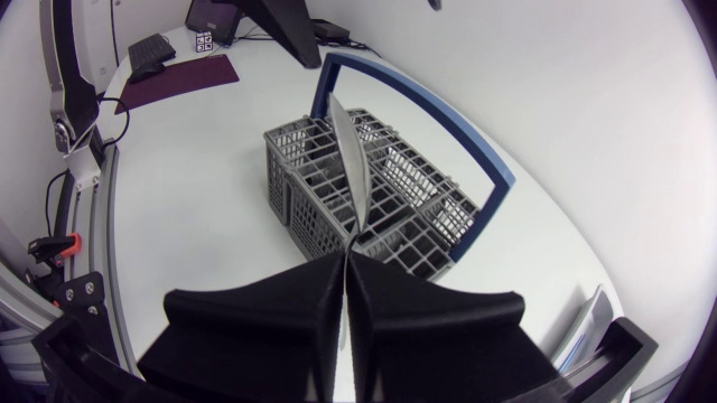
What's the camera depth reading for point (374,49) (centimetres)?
about 93.3 cm
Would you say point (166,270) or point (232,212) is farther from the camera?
point (232,212)
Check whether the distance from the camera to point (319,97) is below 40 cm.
yes
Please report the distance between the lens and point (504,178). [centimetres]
about 14.4 cm
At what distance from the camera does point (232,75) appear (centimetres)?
about 58.9 cm
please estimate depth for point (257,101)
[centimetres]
about 52.1 cm
